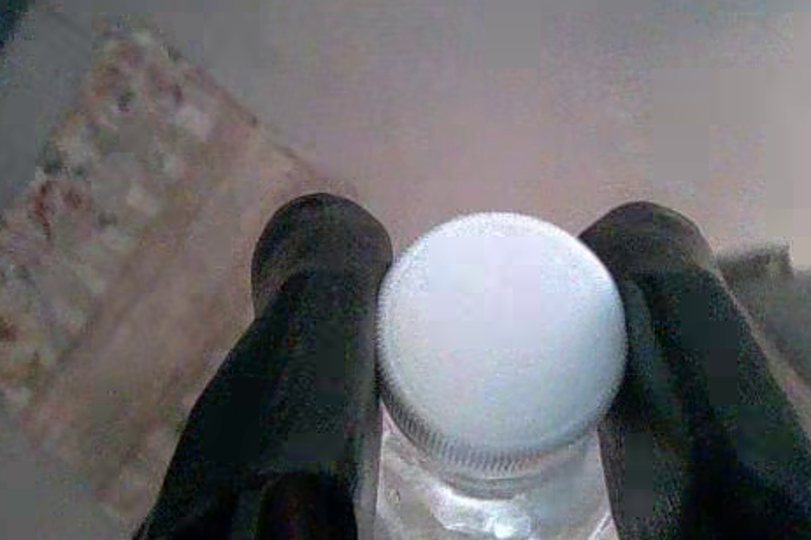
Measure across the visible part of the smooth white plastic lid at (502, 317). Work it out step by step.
True size ≈ 2.8 cm
Opposite edges: (502, 214), (502, 460)
Size in pixels = 460 - 214 = 246 px
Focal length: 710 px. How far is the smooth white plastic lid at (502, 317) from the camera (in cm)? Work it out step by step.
Distance from the camera = focal length × true size / size in pixels = 710 × 2.8 / 246 = 8.1 cm
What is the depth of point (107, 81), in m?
0.696
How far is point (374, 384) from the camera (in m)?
0.075
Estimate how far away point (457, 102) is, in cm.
63.9
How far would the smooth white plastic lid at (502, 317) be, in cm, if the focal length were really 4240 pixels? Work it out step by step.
Distance from the camera = focal length × true size / size in pixels = 4240 × 2.8 / 246 = 48.3 cm
